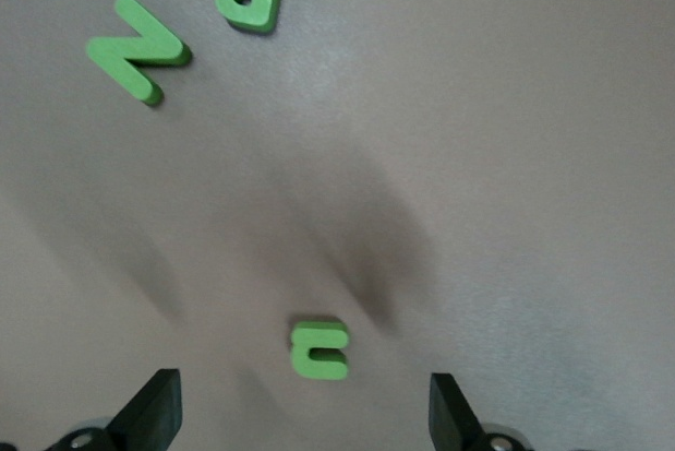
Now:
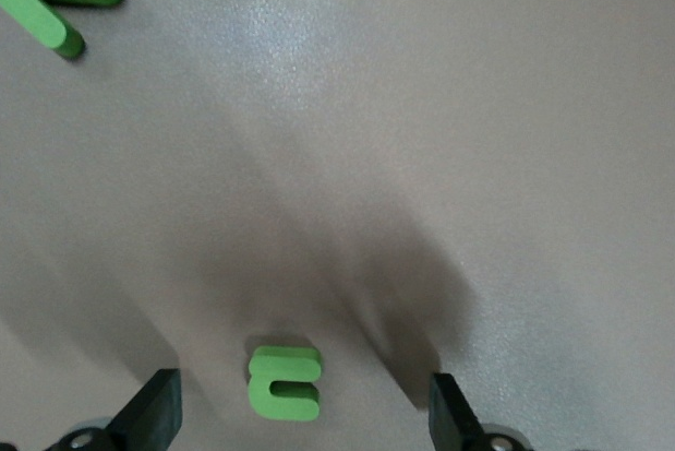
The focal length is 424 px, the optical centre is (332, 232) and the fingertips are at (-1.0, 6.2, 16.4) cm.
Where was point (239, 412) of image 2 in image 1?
[283, 374]
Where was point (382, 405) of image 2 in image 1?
[399, 368]
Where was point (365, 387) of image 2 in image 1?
[384, 353]
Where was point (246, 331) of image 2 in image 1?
[287, 310]
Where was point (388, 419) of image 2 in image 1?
[405, 380]
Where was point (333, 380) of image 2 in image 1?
[357, 347]
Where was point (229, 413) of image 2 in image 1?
[276, 376]
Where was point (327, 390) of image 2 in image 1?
[353, 355]
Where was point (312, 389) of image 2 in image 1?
[341, 354]
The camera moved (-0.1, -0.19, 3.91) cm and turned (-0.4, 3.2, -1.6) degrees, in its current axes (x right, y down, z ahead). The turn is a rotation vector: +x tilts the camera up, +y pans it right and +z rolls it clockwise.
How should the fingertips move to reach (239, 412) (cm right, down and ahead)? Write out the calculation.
Same point in image 1: (283, 374)
Lens distortion: small
Without the rotation = (283, 374) rotated by (0.4, -3.2, 1.6) degrees = (255, 370)
Parallax in y = 370 − 412 = -42 px
Pixels from centre = 370 − 232 = 138 px
Depth = (focal length × move down − pixels from centre × move ahead) / parallax = (424 × (-0.19) − 138 × 3.91) / (-42) = (-80.56 − 539.58) / (-42) = -620.14 / (-42) = 14.8 cm
Right of the camera = (x − centre x) × depth / focal length = (239 − 332) × 14.8 / 424 = -3.2 cm
Down from the camera = (y − centre y) × depth / focal length = (412 − 232) × 14.8 / 424 = 6.3 cm
From the fingertips = (right, down, depth) − fingertips = (-3.2, 6.3, 14.8) − (-1.0, 6.2, 16.4) = (-2.2, 0.1, -1.6) cm
Between the fingers? maybe
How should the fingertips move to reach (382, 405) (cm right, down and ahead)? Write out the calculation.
Same point in image 1: (399, 368)
Lens distortion: small
Without the rotation = (399, 368) rotated by (0.4, -3.2, 1.6) degrees = (371, 365)
Parallax in y = 365 − 405 = -40 px
Pixels from centre = 365 − 232 = 133 px
Depth = (focal length × move down − pixels from centre × move ahead) / parallax = (424 × (-0.19) − 133 × 3.91) / (-40) = (-80.56 − 520.03) / (-40) = -600.59 / (-40) = 15.0 cm
Right of the camera = (x − centre x) × depth / focal length = (382 − 332) × 15.0 / 424 = 1.8 cm
Down from the camera = (y − centre y) × depth / focal length = (405 − 232) × 15.0 / 424 = 6.1 cm
From the fingertips = (right, down, depth) − fingertips = (1.8, 6.1, 15.0) − (-1.0, 6.2, 16.4) = (2.8, -0.1, -1.4) cm
Between the fingers? maybe
